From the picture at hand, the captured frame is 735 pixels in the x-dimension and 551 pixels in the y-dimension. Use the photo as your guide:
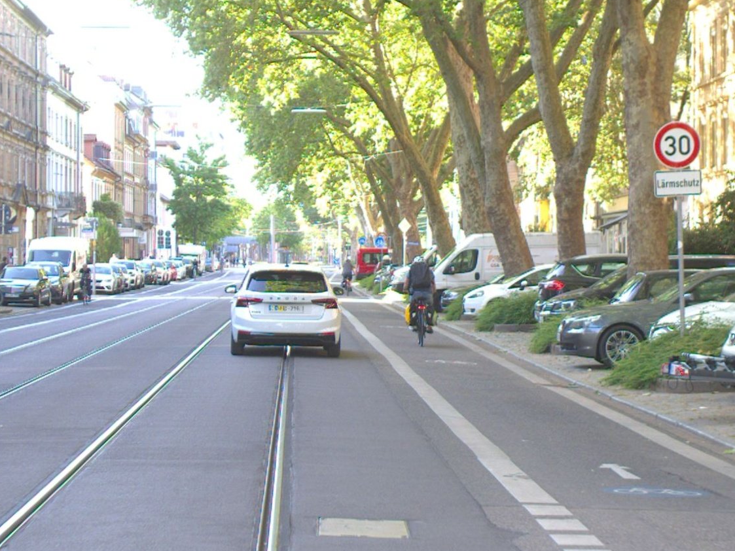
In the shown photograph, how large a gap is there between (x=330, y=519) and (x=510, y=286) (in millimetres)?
43502

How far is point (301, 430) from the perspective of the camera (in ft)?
63.2

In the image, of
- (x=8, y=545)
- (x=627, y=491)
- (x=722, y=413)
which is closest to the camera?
(x=8, y=545)

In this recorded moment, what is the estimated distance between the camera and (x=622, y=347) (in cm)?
3259

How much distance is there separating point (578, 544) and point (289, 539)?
62.9 inches

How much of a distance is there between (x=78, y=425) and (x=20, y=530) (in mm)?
7365

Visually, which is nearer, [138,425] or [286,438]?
[286,438]

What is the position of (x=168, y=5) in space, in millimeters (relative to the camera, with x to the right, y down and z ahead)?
(-7042, -9510, 79344)

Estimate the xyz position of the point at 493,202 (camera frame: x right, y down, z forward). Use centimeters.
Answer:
(402, -231, 7173)

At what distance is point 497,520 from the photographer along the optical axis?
43.4 feet

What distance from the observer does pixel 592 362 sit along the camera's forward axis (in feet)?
110

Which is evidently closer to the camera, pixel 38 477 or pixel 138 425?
pixel 38 477

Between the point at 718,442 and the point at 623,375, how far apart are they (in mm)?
8641

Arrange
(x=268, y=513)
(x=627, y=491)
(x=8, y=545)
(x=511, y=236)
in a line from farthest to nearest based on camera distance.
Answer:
(x=511, y=236), (x=627, y=491), (x=268, y=513), (x=8, y=545)

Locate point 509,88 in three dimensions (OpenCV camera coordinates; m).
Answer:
(3.77, -4.93, 59.52)

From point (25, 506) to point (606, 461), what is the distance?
18.5 feet

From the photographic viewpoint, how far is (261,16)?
7439 cm

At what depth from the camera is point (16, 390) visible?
24789 mm

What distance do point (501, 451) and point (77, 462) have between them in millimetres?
3589

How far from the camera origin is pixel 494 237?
224ft

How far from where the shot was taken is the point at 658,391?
26.8 m

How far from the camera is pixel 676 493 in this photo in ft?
50.1

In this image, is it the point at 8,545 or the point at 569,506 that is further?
the point at 569,506
